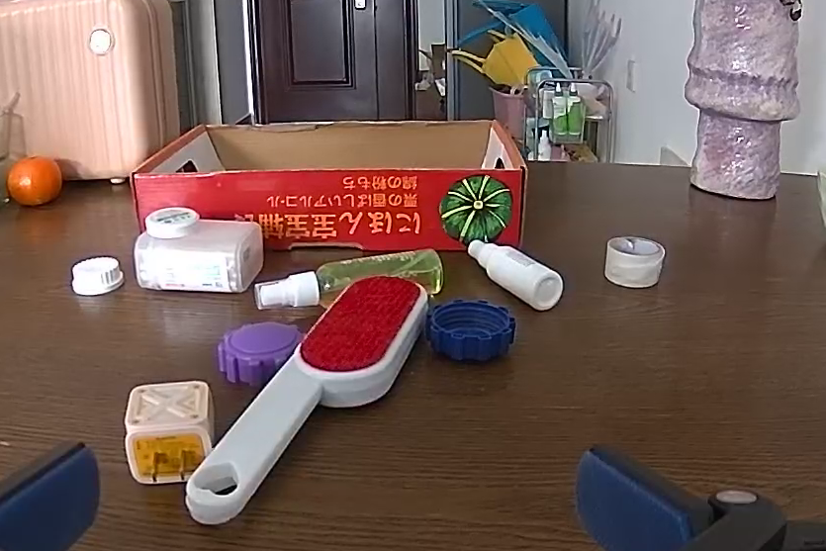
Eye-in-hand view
Operator: If the camera pans left, will the cream plug cube at x=165, y=416 drift toward the middle of the frame?
Robot: yes
Operator: Which half of the picture (left or right) would you mask so that the flower vase stays visible?
Robot: left
Operator: Poking the white lid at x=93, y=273 so it drifts toward the flower vase: left or right side, as the camera sees it?
Robot: left
Operator: To blur out the white lid for privacy, which half of the image should I blur, left or right?
Robot: left
Operator: If the camera moved only as far as the cream plug cube at x=165, y=416 is away, would it still fall short of the white lid?
Robot: yes
